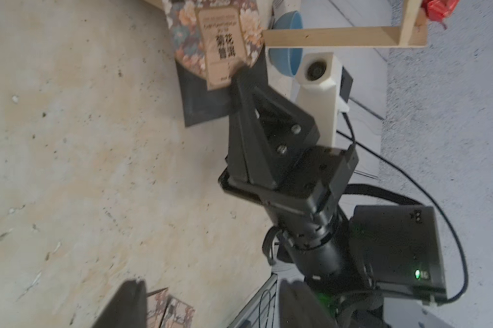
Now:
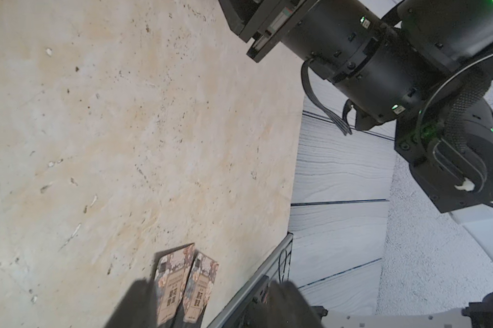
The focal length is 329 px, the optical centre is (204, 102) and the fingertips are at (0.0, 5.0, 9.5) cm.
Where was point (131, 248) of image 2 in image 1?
[97, 295]
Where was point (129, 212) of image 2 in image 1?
[95, 258]
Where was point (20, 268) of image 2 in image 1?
out of view
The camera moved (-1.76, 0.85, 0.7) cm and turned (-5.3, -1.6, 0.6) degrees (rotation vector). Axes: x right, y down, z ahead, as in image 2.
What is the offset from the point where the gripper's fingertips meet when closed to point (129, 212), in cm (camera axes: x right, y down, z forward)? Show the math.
Same point in image 1: (95, 258)
Lens distortion: small
Corrected for the turn = (95, 258) rotated by (5.3, 1.6, -0.6) degrees = (110, 222)
Shift in x = 110 - 129 = -19 px
Pixels from centre = 110 - 204 = -94 px
Depth = (focal length × move right - pixels from centre × move ahead) / shift = (329 × (-1.76) - (-94) × 0.7) / (-19) = (-579.04 - (-65.8)) / (-19) = -513.24 / (-19) = 27.0 cm
Right of the camera ≈ -6.2 cm
Down from the camera ≈ 8.4 cm
From the fingertips = (right, down, depth) - fingertips = (-6.2, 8.4, 27.0) - (0.0, 5.0, 9.5) = (-6.2, 3.4, 17.5) cm
Between the fingers? no
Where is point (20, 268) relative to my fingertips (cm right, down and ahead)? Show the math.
Same point in image 1: out of view, so can't triangulate
Estimated depth ≈ 19.3 cm
Right of the camera ≈ -10.8 cm
Down from the camera ≈ 9.1 cm
From the fingertips = (right, down, depth) - fingertips = (-10.8, 9.1, 19.3) - (0.0, 5.0, 9.5) = (-10.8, 4.1, 9.8) cm
Between the fingers? no
